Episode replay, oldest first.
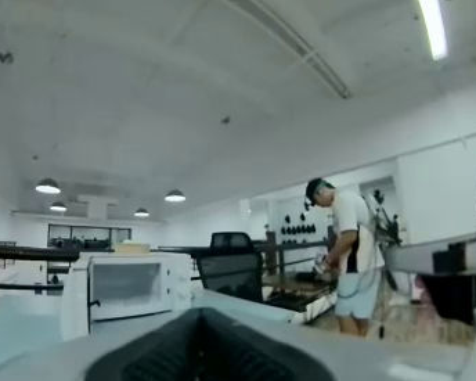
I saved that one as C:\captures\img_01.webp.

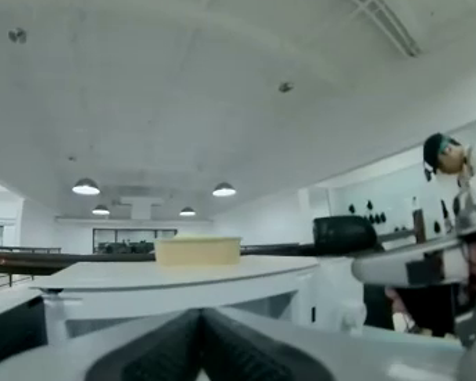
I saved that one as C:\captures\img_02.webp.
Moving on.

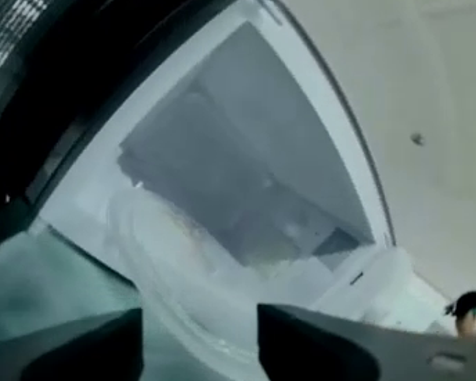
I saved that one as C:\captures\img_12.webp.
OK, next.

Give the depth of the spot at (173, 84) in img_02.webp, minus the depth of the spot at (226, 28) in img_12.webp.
2.77 meters
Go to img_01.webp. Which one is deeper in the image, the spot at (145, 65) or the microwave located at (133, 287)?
The spot at (145, 65)
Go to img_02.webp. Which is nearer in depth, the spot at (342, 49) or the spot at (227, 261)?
The spot at (227, 261)
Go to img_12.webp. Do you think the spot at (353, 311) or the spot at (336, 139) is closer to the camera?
The spot at (336, 139)
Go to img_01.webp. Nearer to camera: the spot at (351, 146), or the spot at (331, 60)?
The spot at (331, 60)
